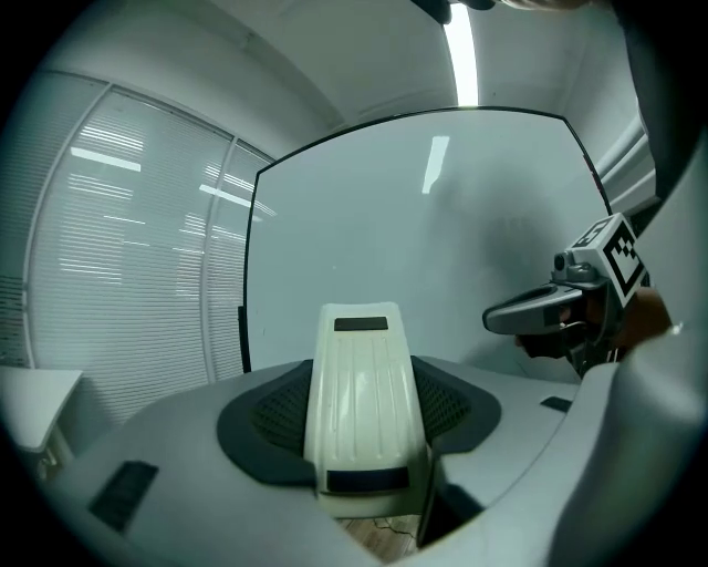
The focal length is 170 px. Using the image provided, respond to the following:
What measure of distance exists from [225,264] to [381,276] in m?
1.025

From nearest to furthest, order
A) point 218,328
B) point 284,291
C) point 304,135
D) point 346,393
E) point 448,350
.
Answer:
1. point 346,393
2. point 448,350
3. point 284,291
4. point 218,328
5. point 304,135

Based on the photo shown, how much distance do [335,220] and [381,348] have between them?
39.3 cm

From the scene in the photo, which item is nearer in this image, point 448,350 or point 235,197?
point 448,350

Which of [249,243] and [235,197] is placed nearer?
[249,243]

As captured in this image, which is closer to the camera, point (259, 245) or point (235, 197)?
point (259, 245)

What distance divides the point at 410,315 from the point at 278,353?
1.374 feet

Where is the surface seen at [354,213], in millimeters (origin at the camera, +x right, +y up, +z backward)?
(-8, 171, -401)

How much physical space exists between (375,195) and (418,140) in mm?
197

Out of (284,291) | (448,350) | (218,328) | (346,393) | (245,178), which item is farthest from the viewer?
(245,178)

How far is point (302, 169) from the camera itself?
489mm

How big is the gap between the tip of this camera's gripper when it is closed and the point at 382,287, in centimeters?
26.2

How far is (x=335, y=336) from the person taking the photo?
0.302 ft

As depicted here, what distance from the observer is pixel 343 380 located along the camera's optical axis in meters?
0.077

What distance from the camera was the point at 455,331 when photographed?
0.990 feet

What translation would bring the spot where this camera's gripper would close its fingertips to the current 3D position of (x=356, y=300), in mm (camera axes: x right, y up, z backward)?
(-10, 7, -275)

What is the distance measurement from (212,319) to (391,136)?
119.8 cm

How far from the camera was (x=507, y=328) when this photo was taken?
0.135m

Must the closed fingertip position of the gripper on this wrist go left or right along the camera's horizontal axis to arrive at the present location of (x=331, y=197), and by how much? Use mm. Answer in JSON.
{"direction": "left", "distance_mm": 81}

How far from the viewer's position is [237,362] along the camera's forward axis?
0.864m

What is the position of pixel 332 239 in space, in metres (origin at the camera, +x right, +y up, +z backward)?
(-0.065, 0.106, -0.419)

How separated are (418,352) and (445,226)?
0.273 m

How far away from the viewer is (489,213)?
28.4cm

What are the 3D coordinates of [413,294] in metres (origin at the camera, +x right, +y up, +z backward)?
(0.117, -0.028, -0.340)

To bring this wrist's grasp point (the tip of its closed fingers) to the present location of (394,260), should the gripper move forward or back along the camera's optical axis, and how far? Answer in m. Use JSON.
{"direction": "forward", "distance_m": 0.248}

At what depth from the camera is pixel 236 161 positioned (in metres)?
0.905

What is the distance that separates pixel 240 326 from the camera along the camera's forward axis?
0.551 metres
